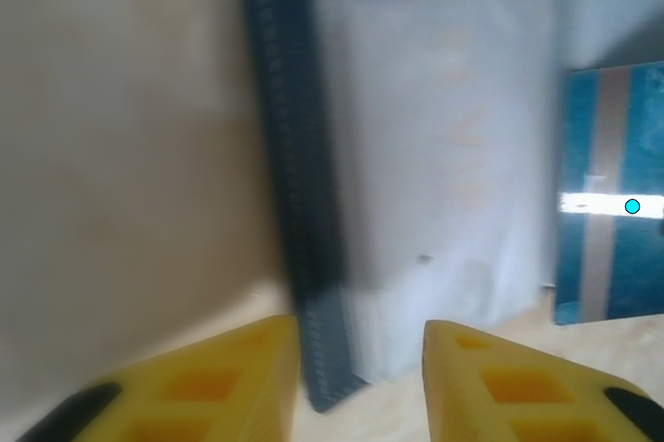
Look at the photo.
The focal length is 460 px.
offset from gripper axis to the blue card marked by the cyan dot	8.2 cm right and 0.3 cm up
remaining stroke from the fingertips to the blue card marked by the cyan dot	4.9 cm
